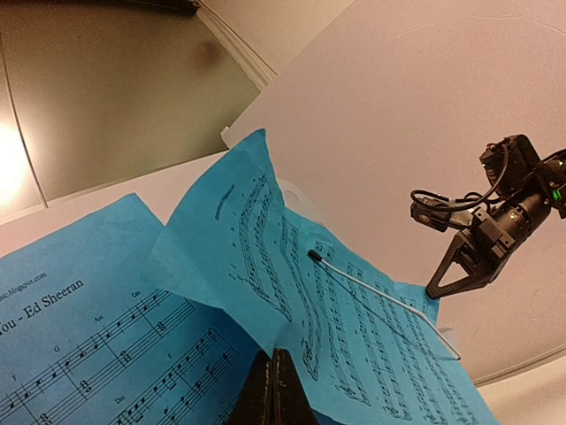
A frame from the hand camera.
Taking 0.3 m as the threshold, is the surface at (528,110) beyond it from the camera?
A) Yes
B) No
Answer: A) Yes
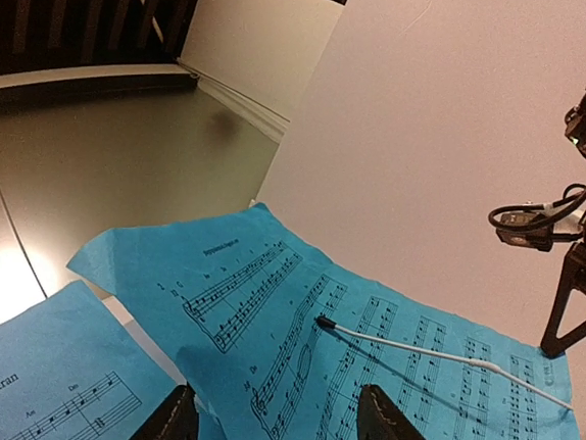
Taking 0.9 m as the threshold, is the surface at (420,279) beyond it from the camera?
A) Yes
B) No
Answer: B) No
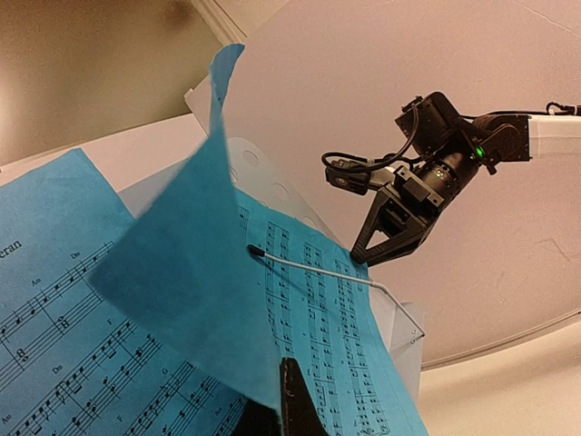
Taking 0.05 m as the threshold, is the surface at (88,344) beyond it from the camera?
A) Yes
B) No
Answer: A) Yes
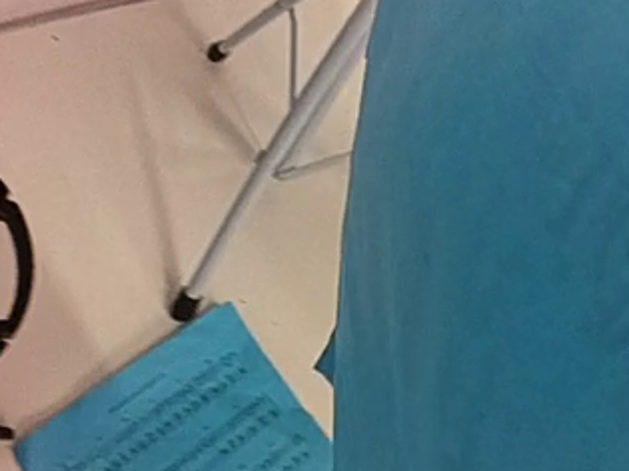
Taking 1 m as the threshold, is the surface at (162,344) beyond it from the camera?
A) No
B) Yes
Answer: A) No
